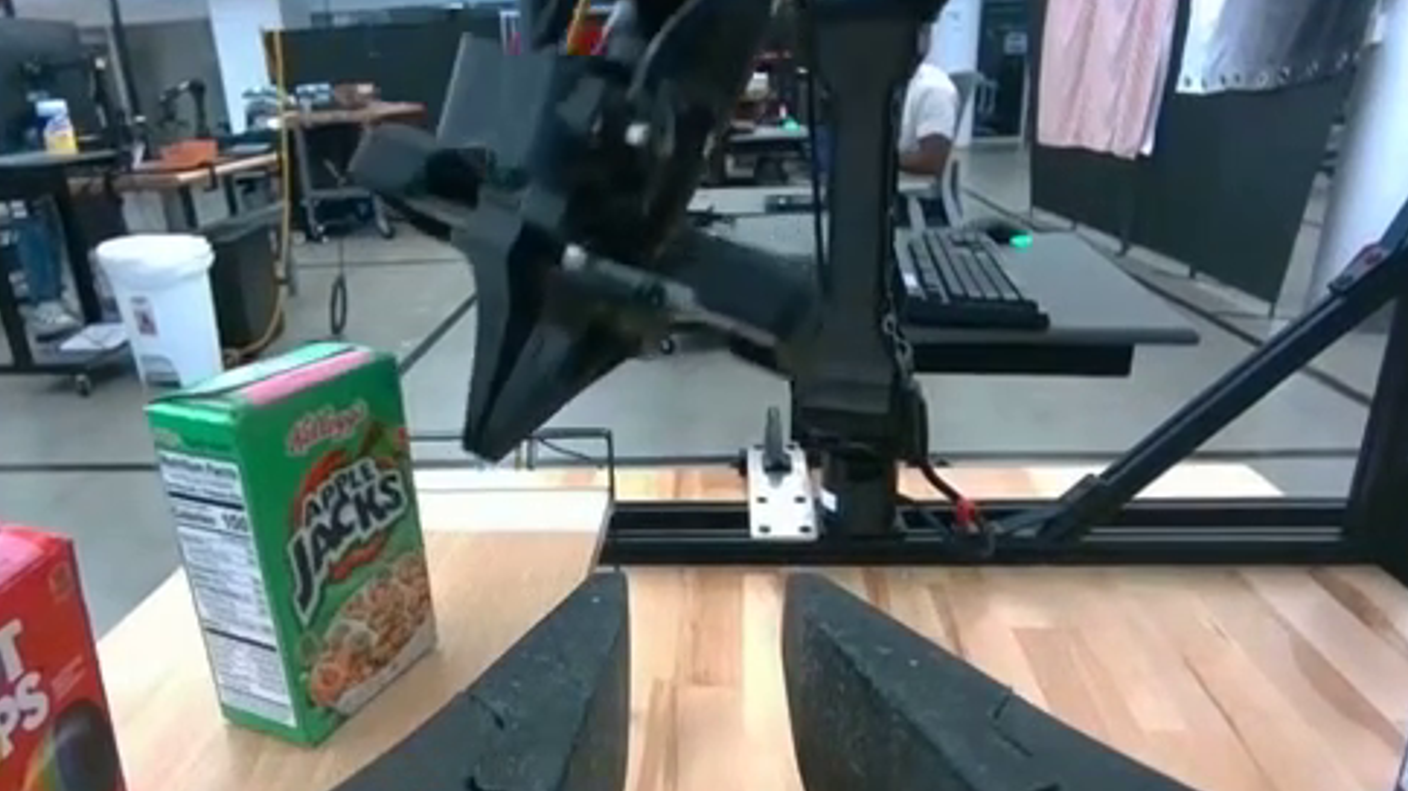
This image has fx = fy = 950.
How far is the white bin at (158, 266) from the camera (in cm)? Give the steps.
True size ~ 36.2 cm
Edges: (122, 314), (215, 306)
Size in pixels = sqrt((215 - 122)**2 + (314 - 306)**2) = 93 px
Distance = focal length * true size / size in pixels = 950 * 36.2 / 93 = 369.8 cm
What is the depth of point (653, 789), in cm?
49.4
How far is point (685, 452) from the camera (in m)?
3.038
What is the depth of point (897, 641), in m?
0.086
